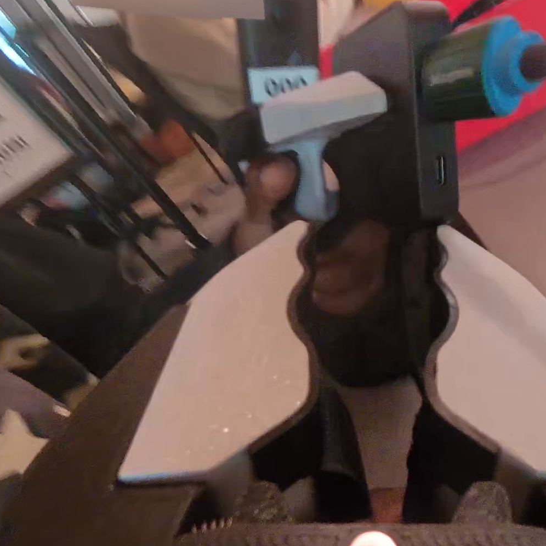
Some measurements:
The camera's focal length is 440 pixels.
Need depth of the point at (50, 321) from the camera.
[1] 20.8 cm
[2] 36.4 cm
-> [2]
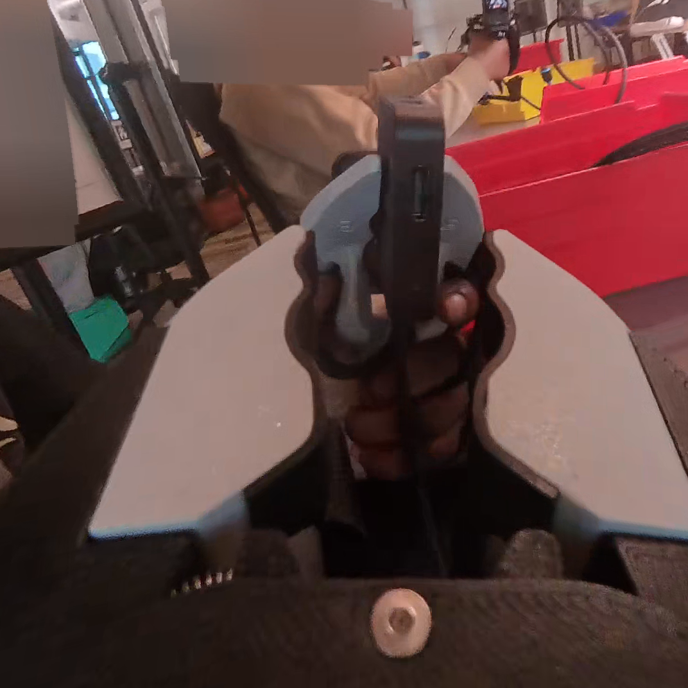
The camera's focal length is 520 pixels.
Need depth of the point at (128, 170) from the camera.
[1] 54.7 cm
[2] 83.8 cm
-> [1]
